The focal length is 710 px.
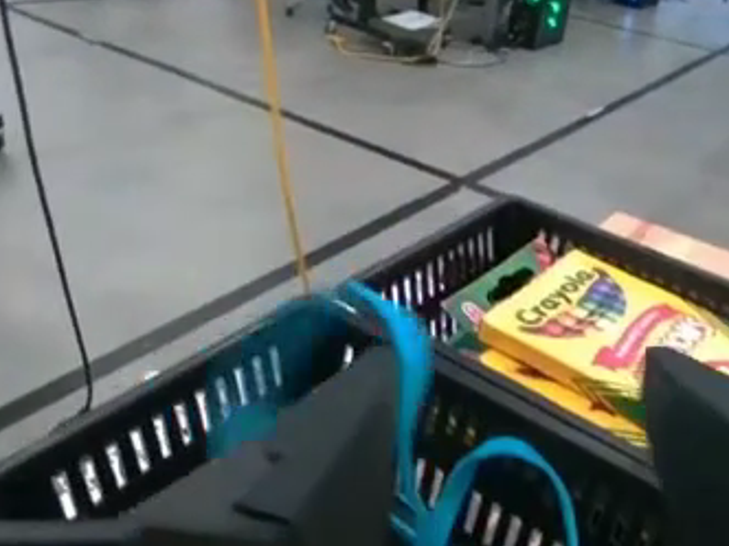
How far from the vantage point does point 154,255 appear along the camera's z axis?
88.36 inches

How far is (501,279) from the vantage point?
27.2 centimetres

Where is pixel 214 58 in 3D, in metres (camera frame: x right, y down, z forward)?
(-0.793, -1.158, 3.907)

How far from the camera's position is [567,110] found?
3548mm

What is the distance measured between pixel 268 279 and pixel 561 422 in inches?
78.23

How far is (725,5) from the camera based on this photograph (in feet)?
18.35

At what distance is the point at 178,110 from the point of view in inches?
128.24

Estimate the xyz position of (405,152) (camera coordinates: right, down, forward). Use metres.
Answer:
(0.178, -0.510, 2.988)

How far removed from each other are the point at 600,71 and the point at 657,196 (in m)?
1.70

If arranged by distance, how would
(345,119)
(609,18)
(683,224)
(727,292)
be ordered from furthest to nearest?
1. (609,18)
2. (345,119)
3. (683,224)
4. (727,292)

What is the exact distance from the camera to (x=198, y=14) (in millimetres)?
4688

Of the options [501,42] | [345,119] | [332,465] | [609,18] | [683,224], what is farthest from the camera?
[609,18]

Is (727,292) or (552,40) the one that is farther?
(552,40)

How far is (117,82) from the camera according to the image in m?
3.51

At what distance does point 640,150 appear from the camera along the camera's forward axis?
3143 millimetres

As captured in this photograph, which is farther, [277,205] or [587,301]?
[277,205]

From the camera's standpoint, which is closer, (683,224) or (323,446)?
(323,446)

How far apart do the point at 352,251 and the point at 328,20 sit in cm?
282.2

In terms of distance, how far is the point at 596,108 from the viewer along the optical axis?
3.57 meters

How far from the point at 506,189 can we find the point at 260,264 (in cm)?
105.7

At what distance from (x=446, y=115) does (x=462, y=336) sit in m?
3.27

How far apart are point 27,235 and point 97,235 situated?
0.20 metres

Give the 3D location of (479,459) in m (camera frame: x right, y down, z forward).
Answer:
(0.033, 0.052, 0.199)
